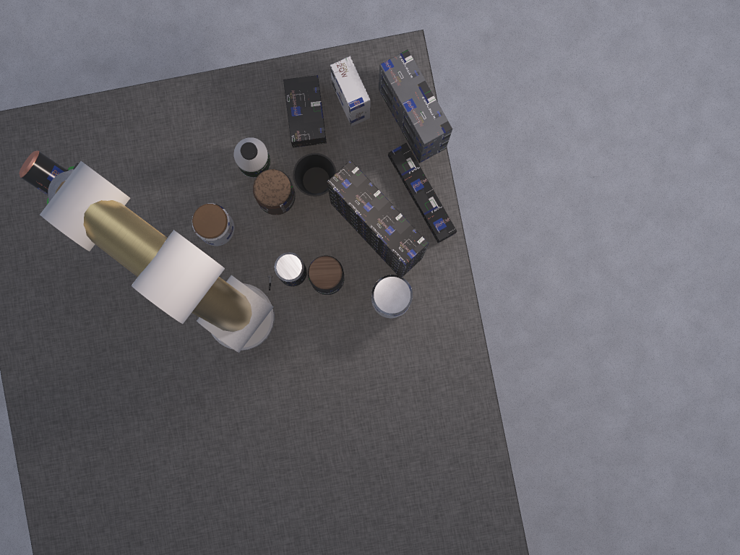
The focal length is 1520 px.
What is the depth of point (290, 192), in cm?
272.0
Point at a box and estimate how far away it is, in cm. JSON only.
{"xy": [414, 106], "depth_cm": 262.7}
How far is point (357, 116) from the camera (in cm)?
277.6
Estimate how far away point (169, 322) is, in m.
2.824
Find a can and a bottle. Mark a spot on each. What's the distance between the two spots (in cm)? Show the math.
Can: pixel (392, 296), depth ≈ 271.8 cm
Bottle: pixel (251, 157), depth ≈ 270.3 cm
Offset in the image plane ≈ 35.3 cm
Depth offset = 271.8 - 270.3 = 1.5 cm
Straight-line distance = sqrt(offset in the image plane^2 + depth offset^2) = sqrt(35.3^2 + 1.5^2) = 35.3 cm
